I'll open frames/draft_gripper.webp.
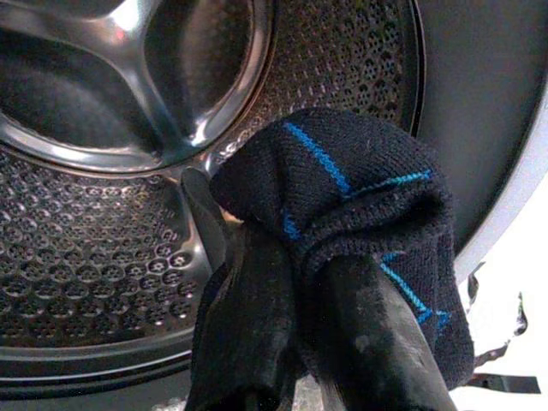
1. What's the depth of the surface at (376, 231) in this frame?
approx. 2.6 in
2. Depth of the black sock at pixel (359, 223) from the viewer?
approx. 2.6 in
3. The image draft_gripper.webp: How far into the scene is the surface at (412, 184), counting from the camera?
approx. 2.7 in
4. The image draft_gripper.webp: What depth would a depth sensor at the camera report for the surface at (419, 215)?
approx. 2.7 in
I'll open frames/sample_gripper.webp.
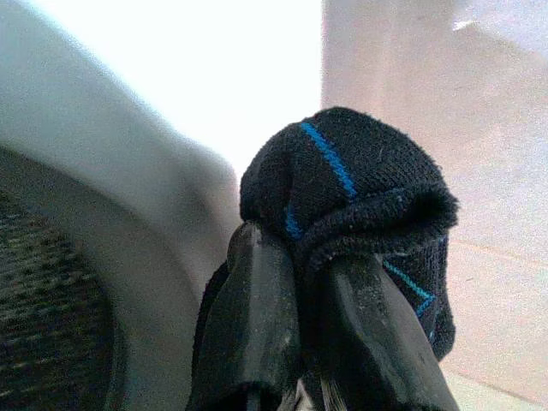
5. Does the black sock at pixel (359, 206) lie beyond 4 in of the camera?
nope
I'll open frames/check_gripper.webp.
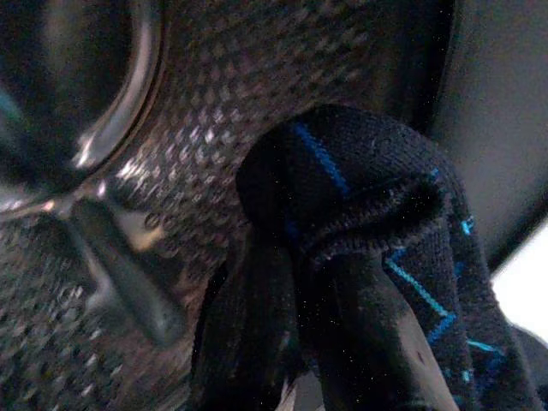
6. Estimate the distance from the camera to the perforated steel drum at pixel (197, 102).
approx. 15.5 in
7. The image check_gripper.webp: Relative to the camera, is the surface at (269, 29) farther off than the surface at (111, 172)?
nope
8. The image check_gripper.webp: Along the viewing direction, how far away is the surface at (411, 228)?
approx. 2.8 in
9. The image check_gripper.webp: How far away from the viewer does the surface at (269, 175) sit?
approx. 3.2 in
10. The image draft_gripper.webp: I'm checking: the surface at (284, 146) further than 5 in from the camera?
nope
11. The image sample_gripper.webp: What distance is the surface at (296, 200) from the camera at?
approx. 3.0 in
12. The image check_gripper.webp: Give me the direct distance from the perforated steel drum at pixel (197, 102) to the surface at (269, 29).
approx. 4.9 in
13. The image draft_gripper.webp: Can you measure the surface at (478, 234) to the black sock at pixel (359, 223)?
approx. 5.4 in
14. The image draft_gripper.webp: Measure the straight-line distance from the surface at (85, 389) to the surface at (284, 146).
approx. 9.7 in
